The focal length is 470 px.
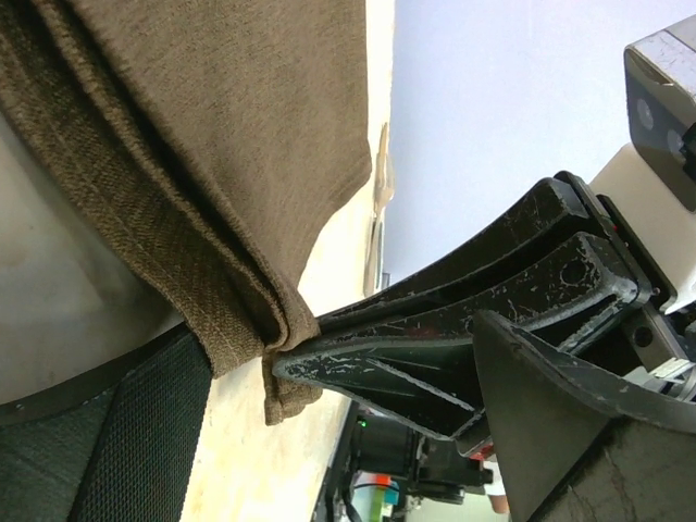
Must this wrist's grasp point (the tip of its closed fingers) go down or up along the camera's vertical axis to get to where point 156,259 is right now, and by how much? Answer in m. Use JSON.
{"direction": "up", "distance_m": 0.020}

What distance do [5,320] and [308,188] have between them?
0.192m

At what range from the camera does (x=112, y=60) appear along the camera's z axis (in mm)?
96

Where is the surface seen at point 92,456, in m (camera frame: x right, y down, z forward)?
(-0.042, 0.032, 0.076)

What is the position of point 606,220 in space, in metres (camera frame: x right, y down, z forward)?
(0.088, -0.014, 0.159)

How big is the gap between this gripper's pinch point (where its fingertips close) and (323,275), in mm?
194

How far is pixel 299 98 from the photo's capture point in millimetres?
230

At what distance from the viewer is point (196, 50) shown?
141 millimetres

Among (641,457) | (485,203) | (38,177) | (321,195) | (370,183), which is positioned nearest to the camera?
(641,457)

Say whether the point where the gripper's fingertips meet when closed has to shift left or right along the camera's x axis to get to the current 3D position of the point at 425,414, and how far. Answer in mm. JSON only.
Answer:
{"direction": "right", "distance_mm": 32}

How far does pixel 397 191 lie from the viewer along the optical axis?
2.333 feet

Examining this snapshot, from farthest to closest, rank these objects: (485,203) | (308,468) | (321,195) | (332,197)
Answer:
(485,203)
(308,468)
(332,197)
(321,195)

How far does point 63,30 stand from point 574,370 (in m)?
0.119

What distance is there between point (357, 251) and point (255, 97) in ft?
0.970

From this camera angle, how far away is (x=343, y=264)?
0.411 m

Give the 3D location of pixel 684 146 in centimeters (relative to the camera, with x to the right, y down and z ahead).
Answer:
(9.2, -3.1, 12.7)

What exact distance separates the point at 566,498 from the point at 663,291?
3.42 inches

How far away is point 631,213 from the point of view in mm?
160

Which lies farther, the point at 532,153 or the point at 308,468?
the point at 532,153

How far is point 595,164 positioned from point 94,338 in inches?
26.25

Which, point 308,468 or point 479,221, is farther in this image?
point 479,221

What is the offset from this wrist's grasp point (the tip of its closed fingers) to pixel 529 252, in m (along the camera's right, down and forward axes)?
(0.063, -0.022, 0.011)

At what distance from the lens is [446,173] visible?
0.682 m

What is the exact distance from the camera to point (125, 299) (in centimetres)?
12.5

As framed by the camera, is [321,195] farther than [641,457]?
Yes

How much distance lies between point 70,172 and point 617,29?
0.648m

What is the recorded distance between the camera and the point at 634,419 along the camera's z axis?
0.221 feet
